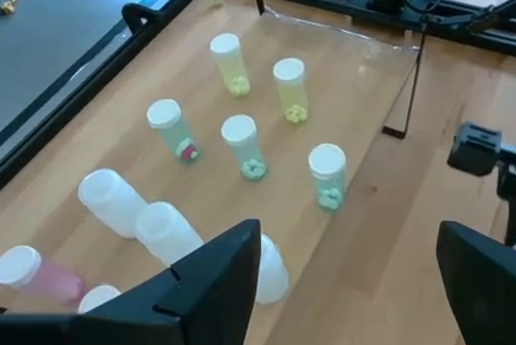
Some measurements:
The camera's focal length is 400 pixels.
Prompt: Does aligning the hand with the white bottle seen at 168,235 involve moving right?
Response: no

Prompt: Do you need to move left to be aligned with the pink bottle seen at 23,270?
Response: yes

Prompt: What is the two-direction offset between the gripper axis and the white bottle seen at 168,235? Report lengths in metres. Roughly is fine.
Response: left by 0.11 metres, down by 0.08 metres

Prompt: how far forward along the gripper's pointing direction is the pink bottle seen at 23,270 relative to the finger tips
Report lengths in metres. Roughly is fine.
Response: 0.12 metres

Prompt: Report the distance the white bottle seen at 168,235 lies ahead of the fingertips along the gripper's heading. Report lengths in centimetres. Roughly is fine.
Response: 15 centimetres

